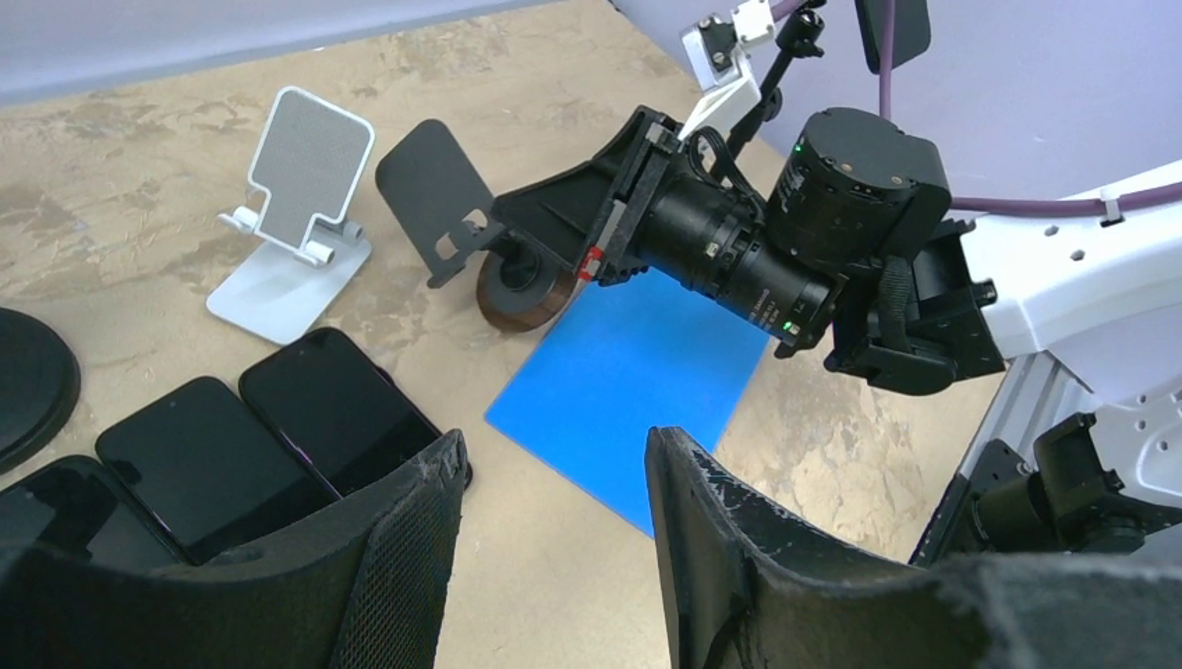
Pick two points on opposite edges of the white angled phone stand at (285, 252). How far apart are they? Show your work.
Physical size ≈ 15.9 cm
Endpoints: (248, 331), (352, 115)
Size in the image = √((352 − 248)² + (331 − 115)²) = 240 px
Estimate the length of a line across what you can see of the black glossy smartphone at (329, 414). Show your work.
Physical size ≈ 7.4 cm
Endpoints: (293, 450), (379, 368)
Size in the image = √((379 − 293)² + (450 − 368)²) = 119 px
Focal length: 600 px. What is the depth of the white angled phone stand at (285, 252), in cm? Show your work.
Depth = focal length × physical size / size in the image = 600 × 15.9 / 240 = 39.8 cm
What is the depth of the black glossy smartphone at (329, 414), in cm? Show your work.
Depth = focal length × physical size / size in the image = 600 × 7.4 / 119 = 37.3 cm
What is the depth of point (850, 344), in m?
0.310
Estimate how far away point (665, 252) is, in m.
0.328
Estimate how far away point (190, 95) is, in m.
0.490
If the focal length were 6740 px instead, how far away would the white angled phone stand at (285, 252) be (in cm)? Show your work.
Depth = focal length × physical size / size in the image = 6740 × 15.9 / 240 = 446.5 cm
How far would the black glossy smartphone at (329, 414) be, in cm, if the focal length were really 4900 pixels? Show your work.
Depth = focal length × physical size / size in the image = 4900 × 7.4 / 119 = 304.7 cm
